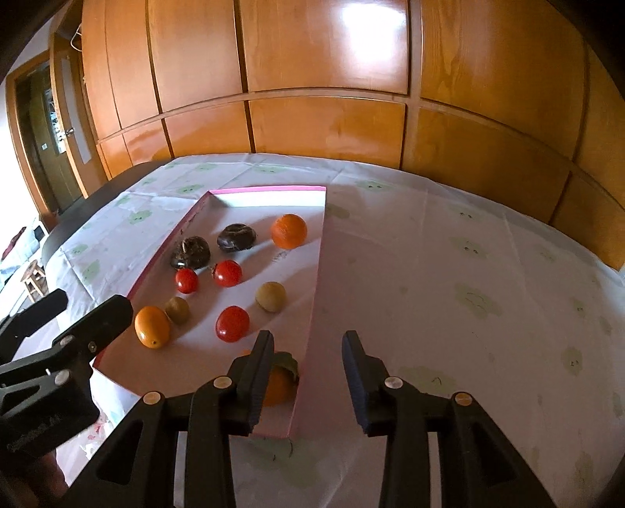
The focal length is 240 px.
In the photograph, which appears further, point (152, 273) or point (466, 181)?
point (466, 181)

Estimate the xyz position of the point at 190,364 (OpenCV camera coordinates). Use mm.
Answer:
(-99, 77, 175)

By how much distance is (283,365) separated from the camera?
144mm

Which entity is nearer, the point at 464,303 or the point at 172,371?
the point at 172,371

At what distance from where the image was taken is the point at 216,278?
22.0 centimetres

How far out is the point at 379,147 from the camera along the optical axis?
1.409ft

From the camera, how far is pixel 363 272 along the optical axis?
24.6 centimetres

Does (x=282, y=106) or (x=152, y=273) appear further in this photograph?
(x=282, y=106)

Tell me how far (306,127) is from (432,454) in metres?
0.57

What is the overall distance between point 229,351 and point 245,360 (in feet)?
0.35

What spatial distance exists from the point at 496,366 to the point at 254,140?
25.41 inches

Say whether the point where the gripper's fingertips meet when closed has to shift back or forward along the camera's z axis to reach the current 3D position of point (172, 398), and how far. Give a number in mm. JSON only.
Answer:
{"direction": "back", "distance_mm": 61}

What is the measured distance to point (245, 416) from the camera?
0.06 meters

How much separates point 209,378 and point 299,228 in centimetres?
16.8

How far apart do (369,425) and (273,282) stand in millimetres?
157

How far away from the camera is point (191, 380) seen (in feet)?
0.54

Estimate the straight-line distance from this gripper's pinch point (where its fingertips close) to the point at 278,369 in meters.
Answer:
0.03

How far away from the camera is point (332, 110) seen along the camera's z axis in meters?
0.41

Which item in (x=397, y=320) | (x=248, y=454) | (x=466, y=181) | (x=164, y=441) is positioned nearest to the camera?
(x=164, y=441)

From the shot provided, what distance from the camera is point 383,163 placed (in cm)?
45.1

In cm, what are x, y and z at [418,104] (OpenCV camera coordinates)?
(20.7, -31.5, 33.2)

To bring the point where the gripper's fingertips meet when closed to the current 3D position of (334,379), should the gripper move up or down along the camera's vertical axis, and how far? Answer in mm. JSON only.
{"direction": "down", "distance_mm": 45}

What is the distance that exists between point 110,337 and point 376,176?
0.44 m

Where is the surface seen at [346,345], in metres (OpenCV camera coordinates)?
(0.018, 0.034, 0.108)

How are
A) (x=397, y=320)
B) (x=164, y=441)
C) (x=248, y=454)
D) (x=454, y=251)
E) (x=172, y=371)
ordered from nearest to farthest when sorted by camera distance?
(x=164, y=441), (x=248, y=454), (x=172, y=371), (x=397, y=320), (x=454, y=251)

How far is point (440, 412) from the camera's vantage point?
0.208 ft

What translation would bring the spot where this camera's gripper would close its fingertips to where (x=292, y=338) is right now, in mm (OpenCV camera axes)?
(-13, 18, 62)
